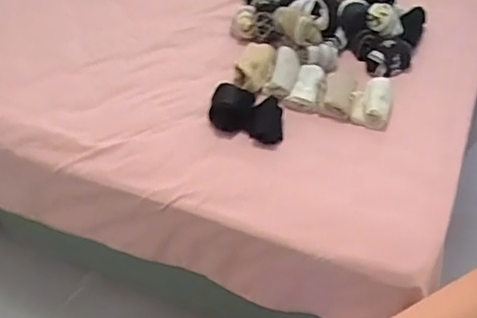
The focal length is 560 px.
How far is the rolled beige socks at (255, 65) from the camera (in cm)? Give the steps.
Opposite edges: (265, 43), (246, 90)
Physical span ≈ 10.0 cm
Apparent span = √((265 − 246)² + (90 − 43)²) = 51 px
Distance from the camera = focal length × physical span ÷ apparent span = 560 × 10.0 ÷ 51 = 109.8 cm
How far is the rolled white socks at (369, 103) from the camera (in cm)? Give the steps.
Opposite edges: (372, 77), (372, 129)
Physical span ≈ 9.8 cm
Apparent span = 129 − 77 = 52 px
Distance from the camera = focal length × physical span ÷ apparent span = 560 × 9.8 ÷ 52 = 105.5 cm
